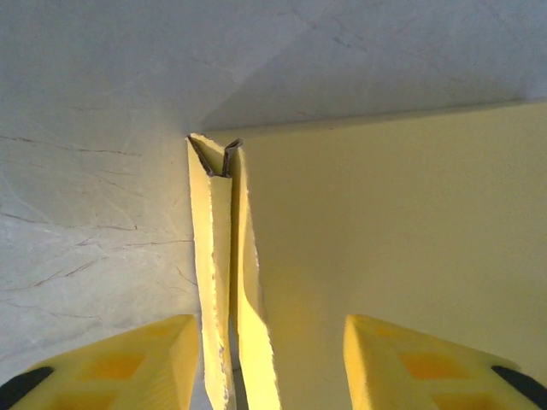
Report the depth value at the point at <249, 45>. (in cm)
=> Somewhere near 10.2 cm.
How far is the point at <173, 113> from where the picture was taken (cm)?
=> Around 10.1 cm.
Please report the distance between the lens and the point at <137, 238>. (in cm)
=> The camera is 11.5 cm from the point at <137, 238>.
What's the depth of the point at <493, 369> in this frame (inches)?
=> 2.5 in or so.
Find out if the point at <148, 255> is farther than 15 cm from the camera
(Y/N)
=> N
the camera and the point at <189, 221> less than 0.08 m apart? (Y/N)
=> N
